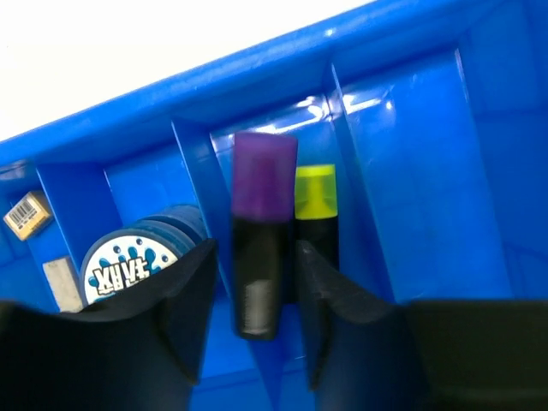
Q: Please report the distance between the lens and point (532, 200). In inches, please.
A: The camera is 6.8 in from point (532, 200).
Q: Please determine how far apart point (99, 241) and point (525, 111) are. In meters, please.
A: That's roughly 0.216 m.
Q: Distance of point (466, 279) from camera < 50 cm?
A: Yes
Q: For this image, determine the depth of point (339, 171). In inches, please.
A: Approximately 8.6 in.
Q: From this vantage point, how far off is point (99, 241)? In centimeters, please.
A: 16.8 cm or so.
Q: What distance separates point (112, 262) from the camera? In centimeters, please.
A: Somewhere near 16.9 cm.
